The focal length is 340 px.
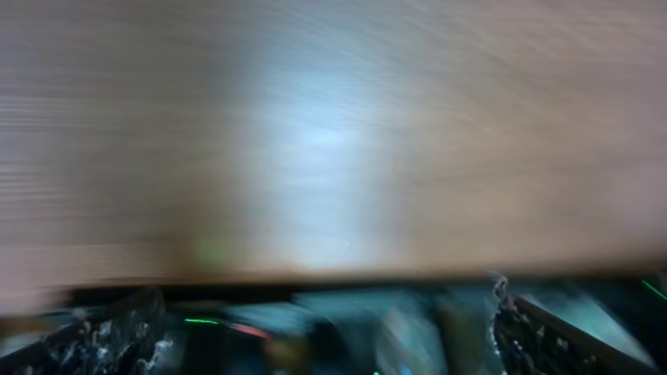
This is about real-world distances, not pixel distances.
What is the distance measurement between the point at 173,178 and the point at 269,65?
0.366ft

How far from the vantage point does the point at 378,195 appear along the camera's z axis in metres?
0.26

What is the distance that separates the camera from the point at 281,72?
0.18 m

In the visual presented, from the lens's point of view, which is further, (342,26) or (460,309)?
(460,309)

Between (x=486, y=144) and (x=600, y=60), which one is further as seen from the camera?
(x=486, y=144)

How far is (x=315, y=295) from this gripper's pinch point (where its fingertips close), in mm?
307

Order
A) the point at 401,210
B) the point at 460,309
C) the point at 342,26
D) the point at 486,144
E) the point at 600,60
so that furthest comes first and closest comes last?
the point at 460,309
the point at 401,210
the point at 486,144
the point at 600,60
the point at 342,26

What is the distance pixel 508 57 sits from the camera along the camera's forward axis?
0.18 m

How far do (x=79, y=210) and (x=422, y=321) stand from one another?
356 mm

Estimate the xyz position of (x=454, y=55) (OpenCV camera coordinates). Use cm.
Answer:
(6.3, -7.0, 17.7)

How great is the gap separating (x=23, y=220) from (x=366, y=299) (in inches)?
12.81

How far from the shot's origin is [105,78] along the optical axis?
0.17m

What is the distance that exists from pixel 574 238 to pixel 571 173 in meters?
0.12

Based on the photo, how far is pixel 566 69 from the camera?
0.619ft

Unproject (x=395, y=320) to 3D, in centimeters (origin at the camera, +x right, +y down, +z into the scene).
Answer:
(7.1, 15.4, 39.3)

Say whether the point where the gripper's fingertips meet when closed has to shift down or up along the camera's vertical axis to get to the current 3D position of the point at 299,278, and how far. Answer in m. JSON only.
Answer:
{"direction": "down", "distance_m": 0.063}

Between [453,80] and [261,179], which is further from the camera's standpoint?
[261,179]

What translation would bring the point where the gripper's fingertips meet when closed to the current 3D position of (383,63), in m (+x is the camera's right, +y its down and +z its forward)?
(0.026, -0.099, 0.082)

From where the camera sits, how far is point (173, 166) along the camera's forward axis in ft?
0.73

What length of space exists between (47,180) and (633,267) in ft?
1.93

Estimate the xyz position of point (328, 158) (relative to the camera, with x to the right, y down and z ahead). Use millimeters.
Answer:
(-4, -20, 228)

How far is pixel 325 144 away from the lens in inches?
8.57

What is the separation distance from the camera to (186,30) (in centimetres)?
15.7

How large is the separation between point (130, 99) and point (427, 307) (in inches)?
14.30

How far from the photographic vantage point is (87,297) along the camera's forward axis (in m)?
0.36

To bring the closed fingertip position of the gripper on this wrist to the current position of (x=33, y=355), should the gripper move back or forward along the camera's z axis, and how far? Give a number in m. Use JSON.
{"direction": "back", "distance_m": 0.037}

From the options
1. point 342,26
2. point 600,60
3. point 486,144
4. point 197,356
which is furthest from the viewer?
point 197,356
